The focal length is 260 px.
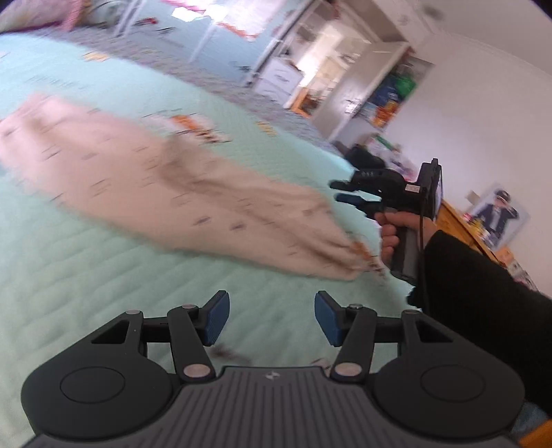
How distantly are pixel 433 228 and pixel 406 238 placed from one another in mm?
50

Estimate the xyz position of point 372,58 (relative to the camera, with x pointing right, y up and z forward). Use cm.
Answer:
(120.3, 209.8, 237.7)

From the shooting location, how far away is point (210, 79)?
95.6 centimetres

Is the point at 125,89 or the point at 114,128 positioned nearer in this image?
the point at 114,128

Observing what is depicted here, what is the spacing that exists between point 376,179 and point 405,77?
274.9cm

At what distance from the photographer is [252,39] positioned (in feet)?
5.850

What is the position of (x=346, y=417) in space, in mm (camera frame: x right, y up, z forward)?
(17, -41, 45)

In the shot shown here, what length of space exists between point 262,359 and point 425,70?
3058 millimetres

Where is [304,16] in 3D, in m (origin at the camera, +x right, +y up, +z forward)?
(0.298, 1.978, 1.699)

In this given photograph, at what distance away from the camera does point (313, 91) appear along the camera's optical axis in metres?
4.521

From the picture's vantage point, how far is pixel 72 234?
0.151 m

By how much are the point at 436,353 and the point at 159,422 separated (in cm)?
7.7

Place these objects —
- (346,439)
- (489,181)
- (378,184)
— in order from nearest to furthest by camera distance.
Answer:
(346,439), (378,184), (489,181)

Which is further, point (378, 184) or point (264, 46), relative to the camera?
point (264, 46)

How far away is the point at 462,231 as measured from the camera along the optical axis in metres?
1.115

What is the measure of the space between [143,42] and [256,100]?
1.441 meters

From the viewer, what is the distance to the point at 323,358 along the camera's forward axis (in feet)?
0.669

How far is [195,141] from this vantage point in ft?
1.243

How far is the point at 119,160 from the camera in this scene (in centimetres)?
20.8

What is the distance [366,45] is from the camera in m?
2.619

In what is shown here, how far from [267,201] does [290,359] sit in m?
0.203

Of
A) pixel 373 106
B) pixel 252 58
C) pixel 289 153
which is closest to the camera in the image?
pixel 289 153
